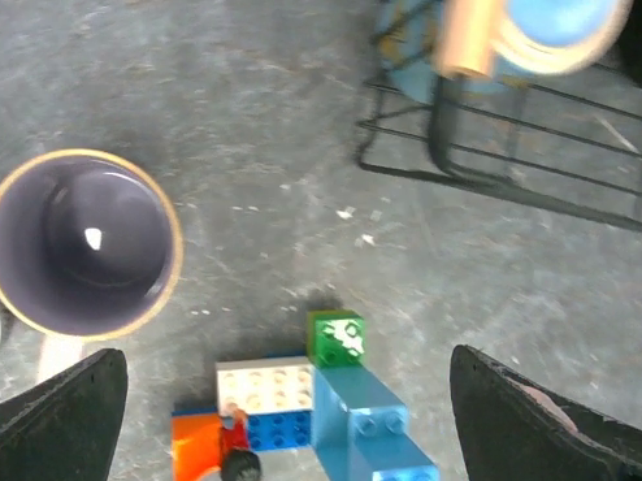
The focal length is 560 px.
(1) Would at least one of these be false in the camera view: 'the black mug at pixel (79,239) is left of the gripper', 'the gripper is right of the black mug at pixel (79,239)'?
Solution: no
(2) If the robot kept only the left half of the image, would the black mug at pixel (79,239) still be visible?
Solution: yes
